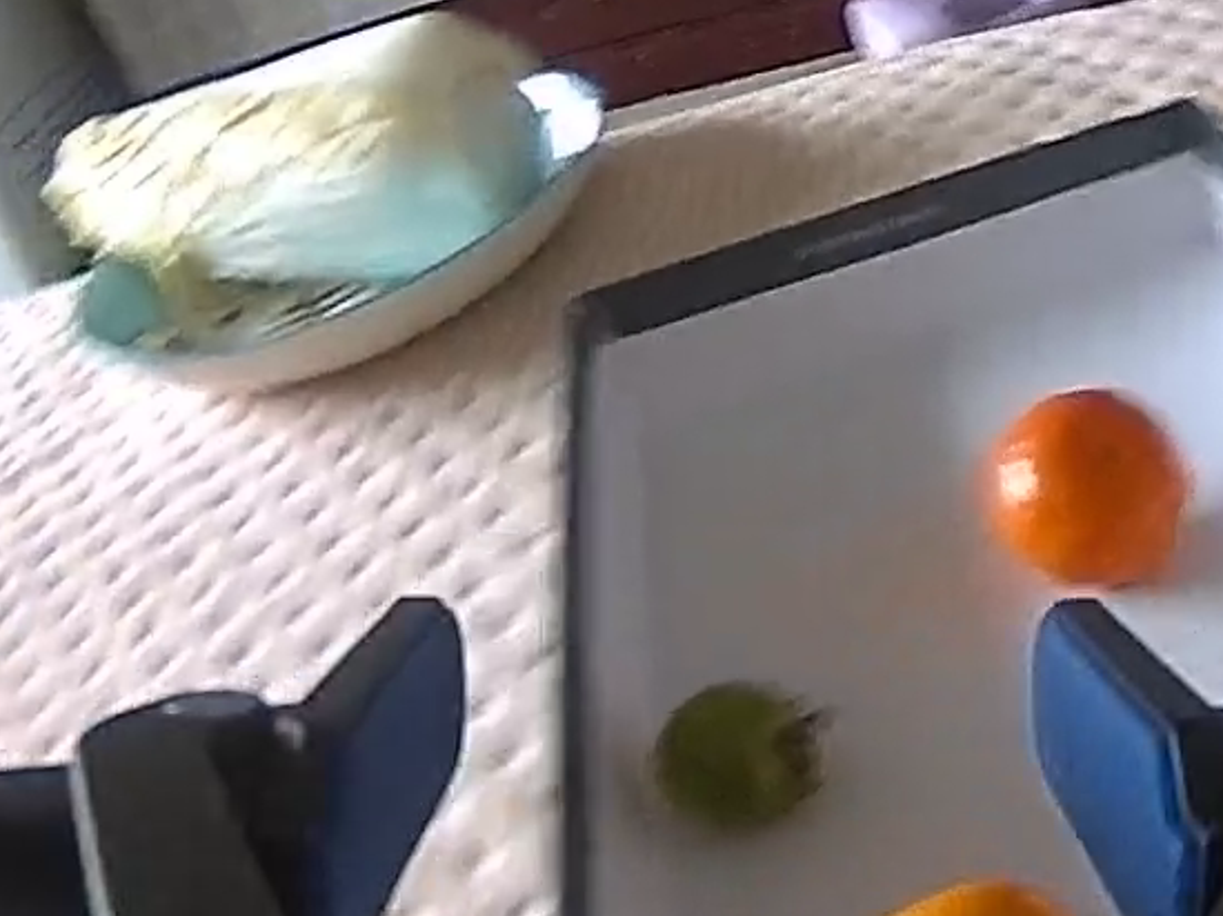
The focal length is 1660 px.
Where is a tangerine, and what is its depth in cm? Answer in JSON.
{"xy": [1084, 494], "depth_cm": 31.2}
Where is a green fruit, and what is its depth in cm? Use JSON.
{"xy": [739, 754], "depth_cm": 28.8}
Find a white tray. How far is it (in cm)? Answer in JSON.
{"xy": [788, 414], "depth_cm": 41.8}
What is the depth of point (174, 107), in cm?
58.0
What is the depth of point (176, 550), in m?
0.461
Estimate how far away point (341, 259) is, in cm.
54.5
